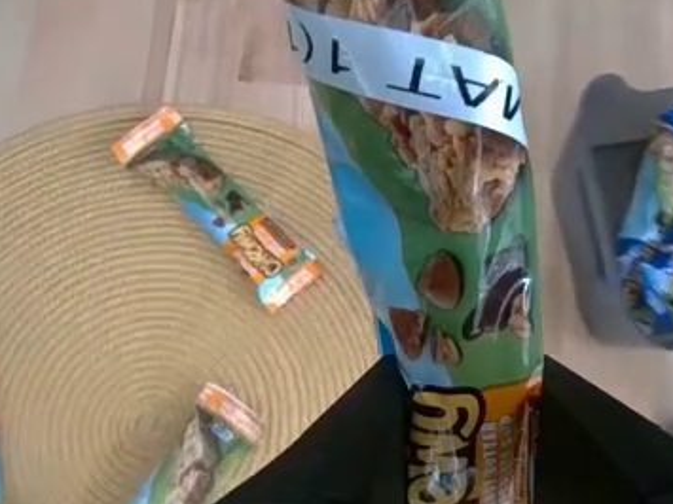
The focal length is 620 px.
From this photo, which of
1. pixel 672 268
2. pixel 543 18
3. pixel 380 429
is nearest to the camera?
pixel 380 429

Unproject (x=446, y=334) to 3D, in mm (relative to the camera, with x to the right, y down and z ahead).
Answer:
(16, 12, 89)

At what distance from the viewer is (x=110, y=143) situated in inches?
15.02

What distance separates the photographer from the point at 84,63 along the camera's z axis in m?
0.396

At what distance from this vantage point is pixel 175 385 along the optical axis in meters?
0.347

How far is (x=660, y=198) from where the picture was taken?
33.1 cm

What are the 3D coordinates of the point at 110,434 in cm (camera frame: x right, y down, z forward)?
(-12.1, 9.9, 34.2)

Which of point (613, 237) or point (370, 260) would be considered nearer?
point (370, 260)

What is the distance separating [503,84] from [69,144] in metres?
0.353

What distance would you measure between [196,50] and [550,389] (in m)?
0.361

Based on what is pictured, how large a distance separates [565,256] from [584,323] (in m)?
0.040

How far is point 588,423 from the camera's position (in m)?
0.072

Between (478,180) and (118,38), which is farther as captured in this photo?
(118,38)

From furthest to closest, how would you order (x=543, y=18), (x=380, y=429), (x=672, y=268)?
1. (x=543, y=18)
2. (x=672, y=268)
3. (x=380, y=429)

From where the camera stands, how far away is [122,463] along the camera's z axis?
0.338m

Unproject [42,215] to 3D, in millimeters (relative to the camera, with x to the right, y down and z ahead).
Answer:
(-168, -21, 373)

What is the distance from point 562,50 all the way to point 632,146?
77 millimetres

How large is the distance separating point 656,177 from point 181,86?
0.944 feet

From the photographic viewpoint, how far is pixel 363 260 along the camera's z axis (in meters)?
0.094

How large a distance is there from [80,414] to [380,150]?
31.5cm

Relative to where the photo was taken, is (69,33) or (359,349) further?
(69,33)

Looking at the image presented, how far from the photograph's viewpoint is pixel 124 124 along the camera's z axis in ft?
1.260

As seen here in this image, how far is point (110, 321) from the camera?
357mm
